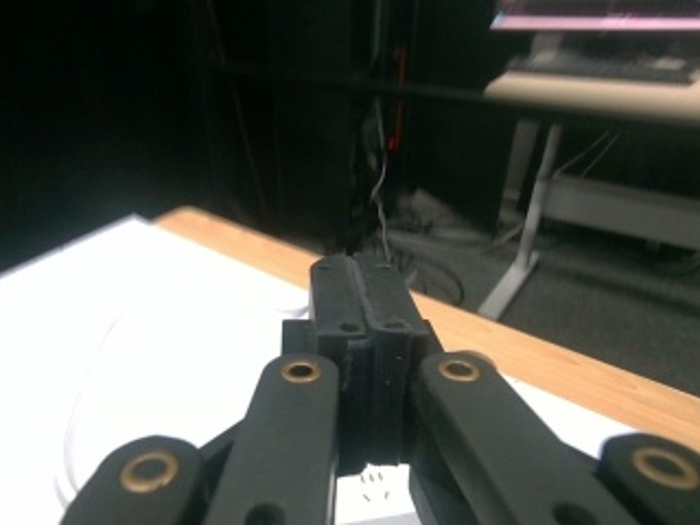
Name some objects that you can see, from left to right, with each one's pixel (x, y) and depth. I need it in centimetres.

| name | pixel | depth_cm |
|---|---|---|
| white cable | [66, 486] | 36.0 |
| black keyboard | [550, 64] | 140.6 |

